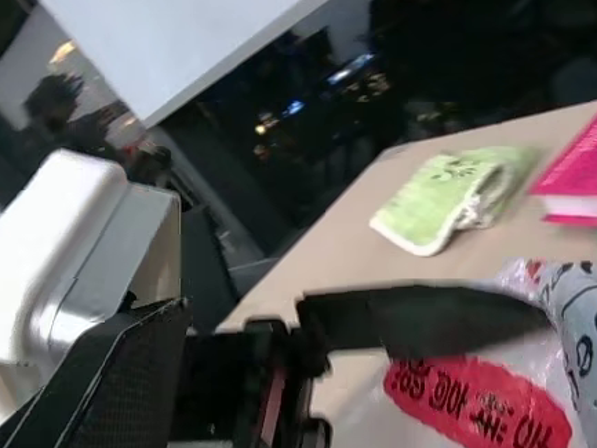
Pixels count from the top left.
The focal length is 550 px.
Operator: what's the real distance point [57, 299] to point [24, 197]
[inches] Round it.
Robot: 1in
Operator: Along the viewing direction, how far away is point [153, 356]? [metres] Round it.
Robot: 0.09m
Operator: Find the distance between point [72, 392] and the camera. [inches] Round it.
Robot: 3in
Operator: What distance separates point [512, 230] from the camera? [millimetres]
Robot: 469mm
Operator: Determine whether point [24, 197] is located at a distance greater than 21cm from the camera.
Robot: nope
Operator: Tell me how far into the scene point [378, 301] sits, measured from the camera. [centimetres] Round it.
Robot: 14cm
